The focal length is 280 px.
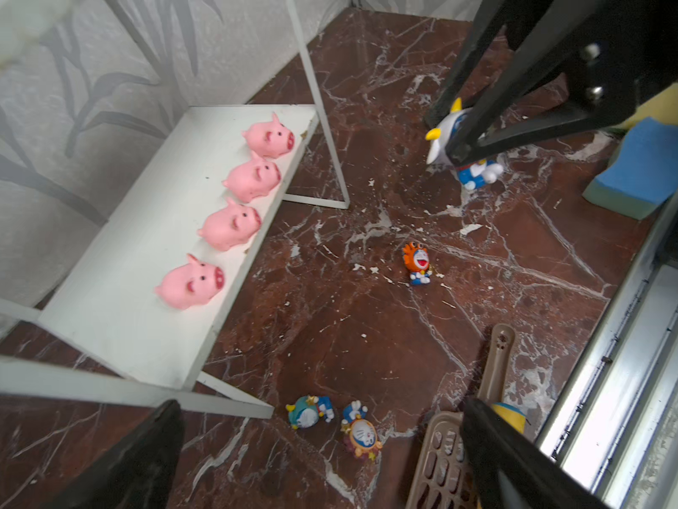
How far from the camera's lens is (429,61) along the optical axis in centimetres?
55.8

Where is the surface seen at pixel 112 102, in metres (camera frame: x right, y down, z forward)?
(-0.418, -0.261, 0.498)

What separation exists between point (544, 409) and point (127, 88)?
2.492ft

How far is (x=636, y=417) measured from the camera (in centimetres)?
26.9

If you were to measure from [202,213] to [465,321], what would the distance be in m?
0.305

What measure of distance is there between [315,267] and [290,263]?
0.133 ft

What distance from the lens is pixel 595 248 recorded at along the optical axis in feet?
1.115

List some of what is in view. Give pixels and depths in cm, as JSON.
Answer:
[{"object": "orange figurine", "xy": [418, 263], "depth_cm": 35.0}]

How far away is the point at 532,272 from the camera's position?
1.126 ft

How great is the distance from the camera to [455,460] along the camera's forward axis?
0.909 ft

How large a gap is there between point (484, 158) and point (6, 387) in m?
0.242

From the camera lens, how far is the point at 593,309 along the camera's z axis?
12.35 inches

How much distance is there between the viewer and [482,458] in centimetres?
8.6

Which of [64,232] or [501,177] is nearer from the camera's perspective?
[501,177]

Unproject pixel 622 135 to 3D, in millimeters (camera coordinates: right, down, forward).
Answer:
(369, -145, 396)

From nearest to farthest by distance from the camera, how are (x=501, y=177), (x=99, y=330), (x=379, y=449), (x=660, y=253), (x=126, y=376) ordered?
(x=126, y=376) → (x=99, y=330) → (x=379, y=449) → (x=660, y=253) → (x=501, y=177)

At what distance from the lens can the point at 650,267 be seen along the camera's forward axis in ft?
1.050

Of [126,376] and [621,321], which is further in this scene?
[621,321]
